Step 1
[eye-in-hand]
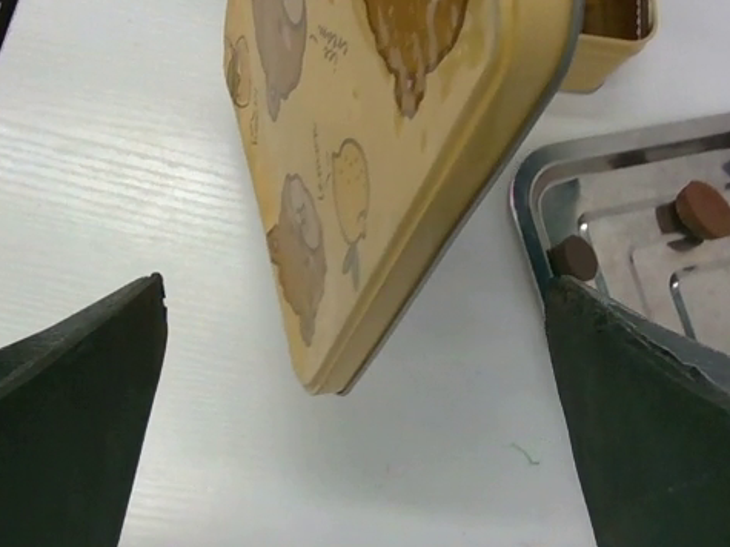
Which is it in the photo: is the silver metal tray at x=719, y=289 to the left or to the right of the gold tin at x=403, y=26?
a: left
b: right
b
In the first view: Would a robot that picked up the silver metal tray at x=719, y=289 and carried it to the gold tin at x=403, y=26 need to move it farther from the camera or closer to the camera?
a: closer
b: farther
a
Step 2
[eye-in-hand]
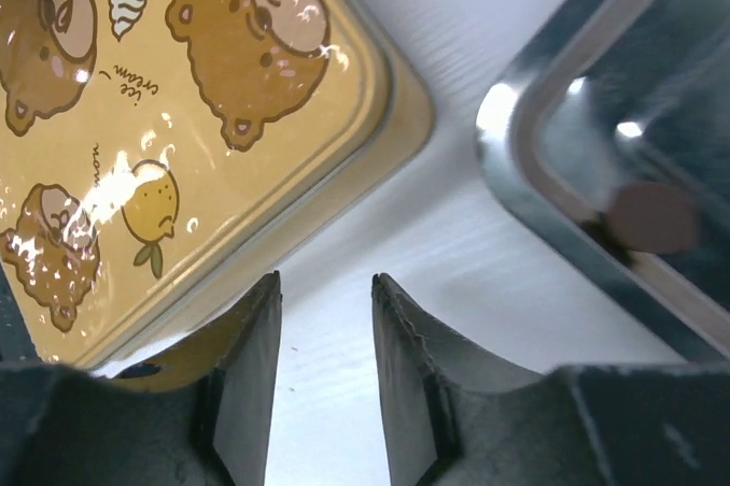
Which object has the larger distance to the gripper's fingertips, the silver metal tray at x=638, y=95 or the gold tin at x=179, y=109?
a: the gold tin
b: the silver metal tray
b
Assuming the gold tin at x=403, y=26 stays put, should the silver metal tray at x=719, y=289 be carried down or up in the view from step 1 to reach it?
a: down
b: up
b
